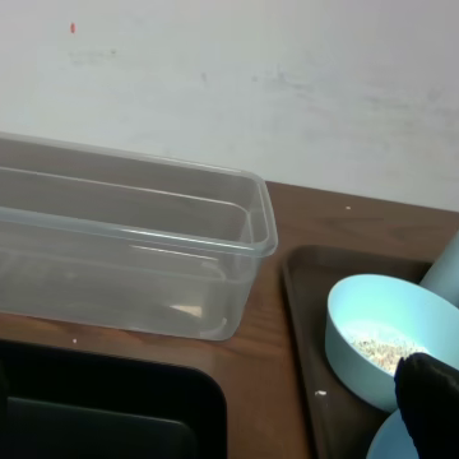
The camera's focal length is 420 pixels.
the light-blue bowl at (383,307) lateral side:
right
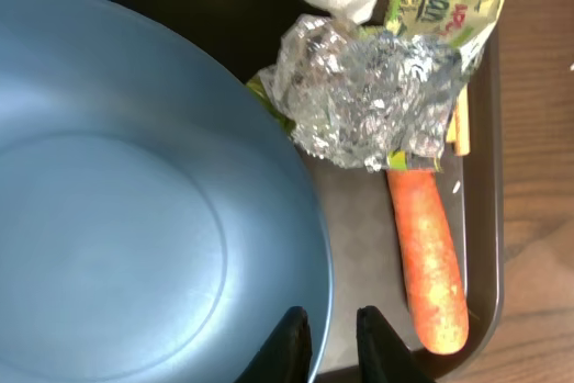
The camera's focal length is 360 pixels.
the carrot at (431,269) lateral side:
right
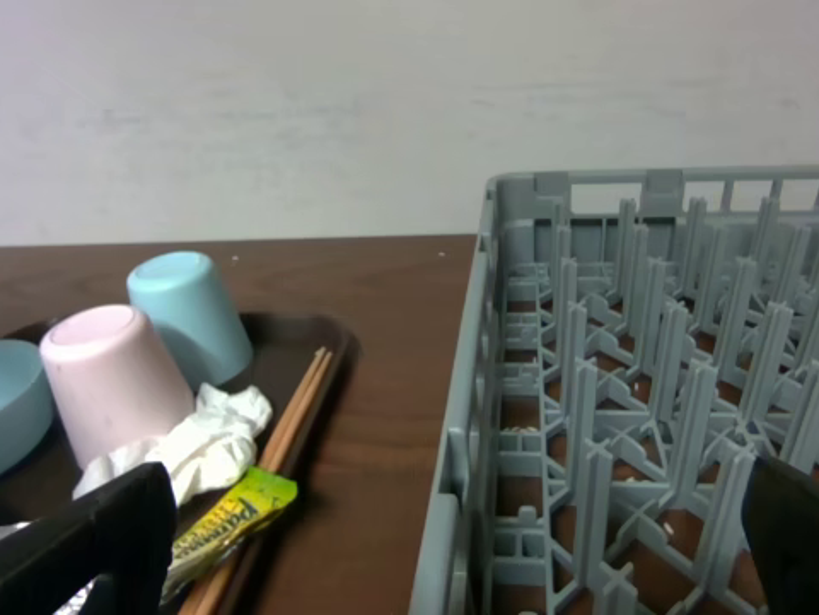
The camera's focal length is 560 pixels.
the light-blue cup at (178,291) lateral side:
left
